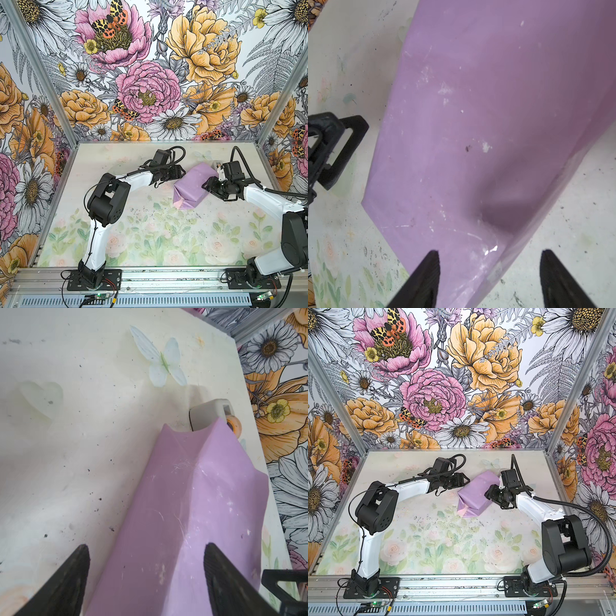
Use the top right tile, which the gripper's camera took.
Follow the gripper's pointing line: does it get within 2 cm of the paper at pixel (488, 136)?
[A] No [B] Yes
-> A
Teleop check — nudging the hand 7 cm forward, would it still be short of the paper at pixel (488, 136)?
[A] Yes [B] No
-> B
